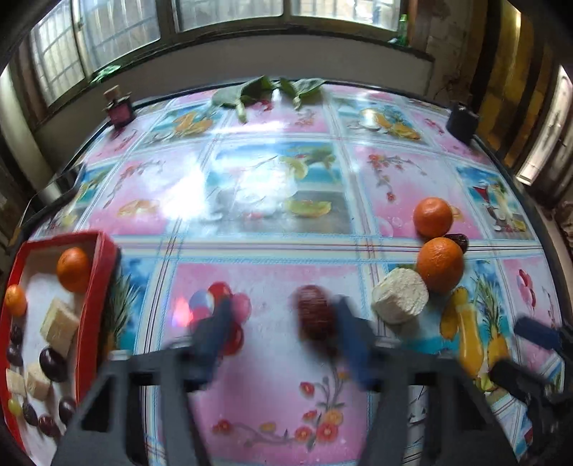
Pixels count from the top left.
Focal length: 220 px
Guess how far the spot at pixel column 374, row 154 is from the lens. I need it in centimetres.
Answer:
approx. 21.1cm
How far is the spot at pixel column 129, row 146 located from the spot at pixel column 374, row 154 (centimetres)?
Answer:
approx. 34.0cm
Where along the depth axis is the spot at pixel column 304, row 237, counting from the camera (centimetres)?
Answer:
approx. 15.3cm
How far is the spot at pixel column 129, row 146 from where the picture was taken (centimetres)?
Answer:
approx. 25.3cm
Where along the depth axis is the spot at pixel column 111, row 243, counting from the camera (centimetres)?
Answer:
approx. 13.2cm
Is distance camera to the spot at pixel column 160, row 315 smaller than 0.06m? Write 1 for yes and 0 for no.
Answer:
0
